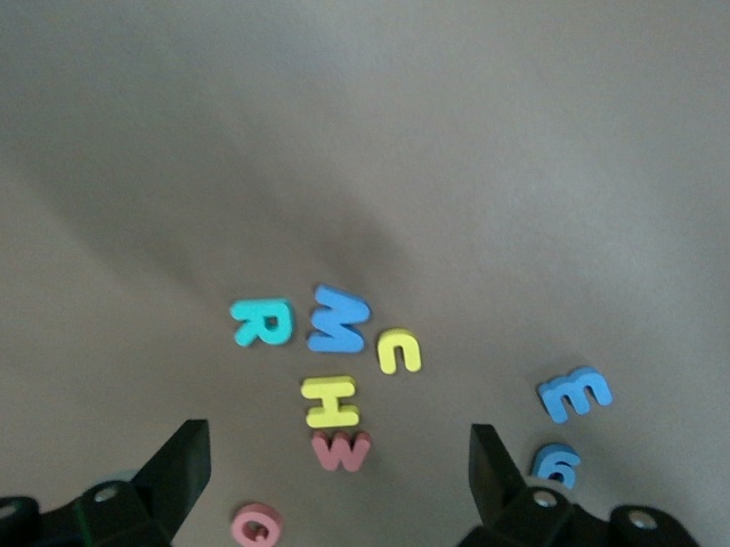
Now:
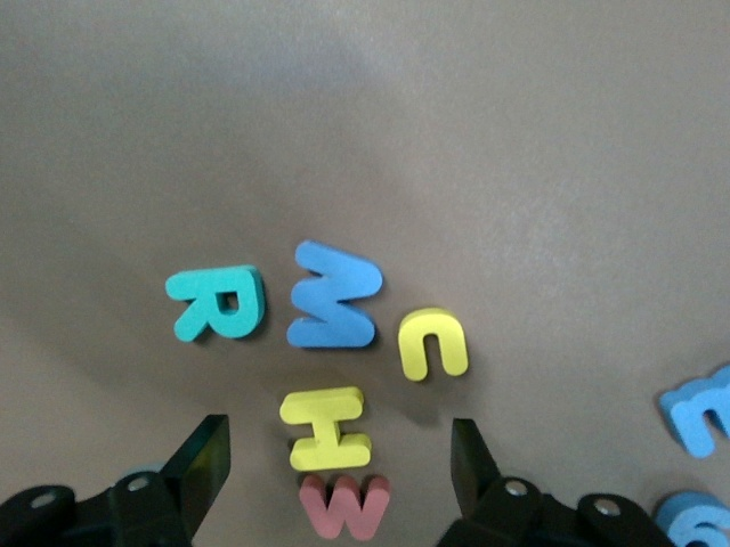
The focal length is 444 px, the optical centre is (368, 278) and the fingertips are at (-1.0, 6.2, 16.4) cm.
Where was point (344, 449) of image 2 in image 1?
[341, 415]
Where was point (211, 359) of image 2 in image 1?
[258, 357]
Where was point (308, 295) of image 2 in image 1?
[322, 320]
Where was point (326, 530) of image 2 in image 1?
[329, 465]
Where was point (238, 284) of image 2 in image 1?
[278, 312]
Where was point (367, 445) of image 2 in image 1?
[357, 412]
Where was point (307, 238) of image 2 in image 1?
[322, 283]
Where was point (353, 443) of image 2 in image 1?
[347, 411]
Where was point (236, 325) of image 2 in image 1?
[276, 337]
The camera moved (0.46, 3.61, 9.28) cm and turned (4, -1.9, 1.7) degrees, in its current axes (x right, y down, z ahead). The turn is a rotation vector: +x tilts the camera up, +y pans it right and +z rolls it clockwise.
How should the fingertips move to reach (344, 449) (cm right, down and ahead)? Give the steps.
Match in image 1: (341, 415)
Lens distortion: small
Corrected for the turn = (341, 415) rotated by (-4, 1.9, -1.7) degrees = (360, 450)
Shift in x = 360 - 344 = 16 px
Pixels from centre = 360 - 368 = -8 px
Depth = (focal length * move right - pixels from centre * move ahead) / shift = (444 * 0.46 - (-8) * 9.28) / 16 = (204.24 - (-74.24)) / 16 = 278.48 / 16 = 17.4 cm
Right of the camera = (x - centre x) * depth / focal length = (344 - 368) * 17.4 / 444 = -0.9 cm
Down from the camera = (y - centre y) * depth / focal length = (449 - 278) * 17.4 / 444 = 6.7 cm
From the fingertips = (right, down, depth) - fingertips = (-0.9, 6.7, 17.4) - (-1.0, 6.2, 16.4) = (0.1, 0.5, 1.0) cm
Between the fingers? maybe
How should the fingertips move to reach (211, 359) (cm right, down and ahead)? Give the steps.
Match in image 1: (258, 357)
Lens distortion: small
Corrected for the turn = (258, 357) rotated by (-4, 1.9, -1.7) degrees = (275, 392)
Shift in x = 275 - 211 = 64 px
Pixels from centre = 275 - 368 = -93 px
Depth = (focal length * move right - pixels from centre * move ahead) / shift = (444 * 0.46 - (-93) * 9.28) / 64 = (204.24 - (-863.04)) / 64 = 1067.28 / 64 = 16.7 cm
Right of the camera = (x - centre x) * depth / focal length = (211 - 368) * 16.7 / 444 = -5.9 cm
Down from the camera = (y - centre y) * depth / focal length = (359 - 278) * 16.7 / 444 = 3.0 cm
From the fingertips = (right, down, depth) - fingertips = (-5.9, 3.0, 16.7) - (-1.0, 6.2, 16.4) = (-4.9, -3.2, 0.3) cm
Between the fingers? no
